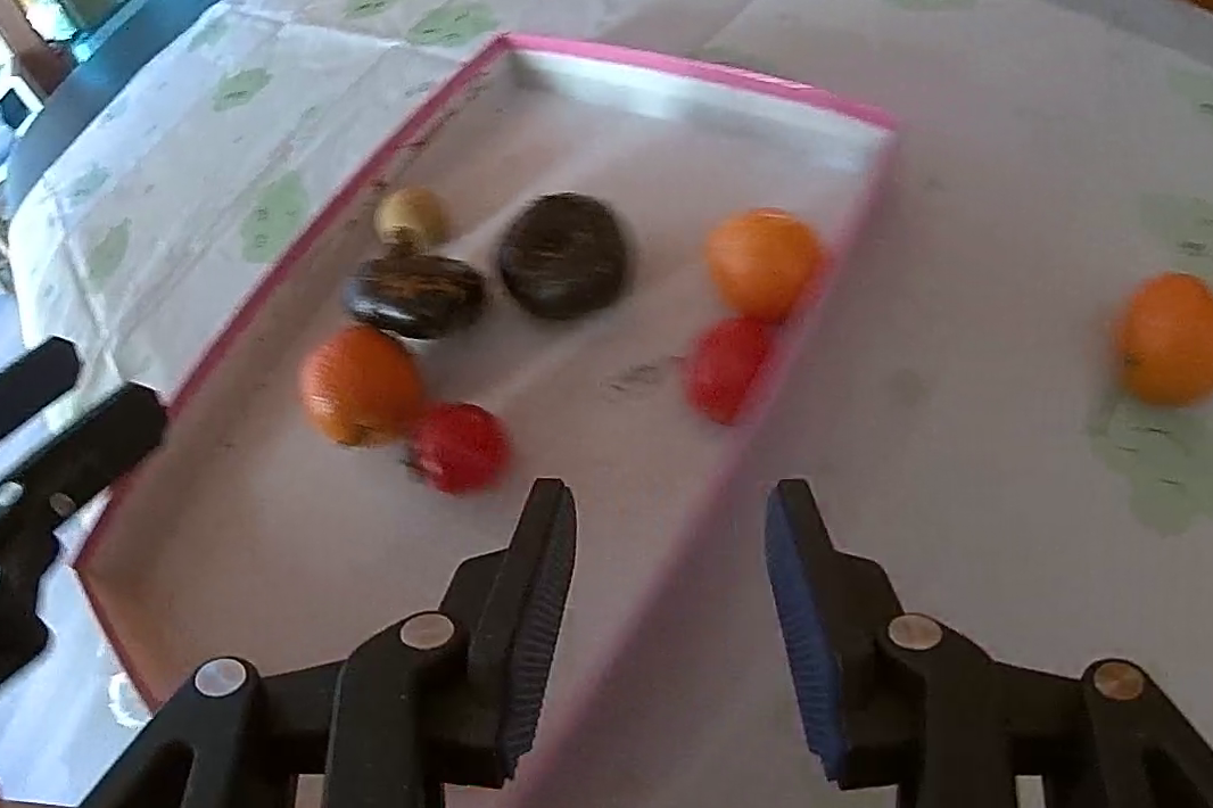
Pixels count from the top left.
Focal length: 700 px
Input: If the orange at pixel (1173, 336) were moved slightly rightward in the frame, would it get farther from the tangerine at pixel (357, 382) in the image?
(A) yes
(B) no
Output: A
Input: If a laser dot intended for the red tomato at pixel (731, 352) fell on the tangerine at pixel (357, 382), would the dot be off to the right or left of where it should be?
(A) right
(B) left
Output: B
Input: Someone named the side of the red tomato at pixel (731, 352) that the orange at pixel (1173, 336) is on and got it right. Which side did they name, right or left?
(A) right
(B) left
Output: A
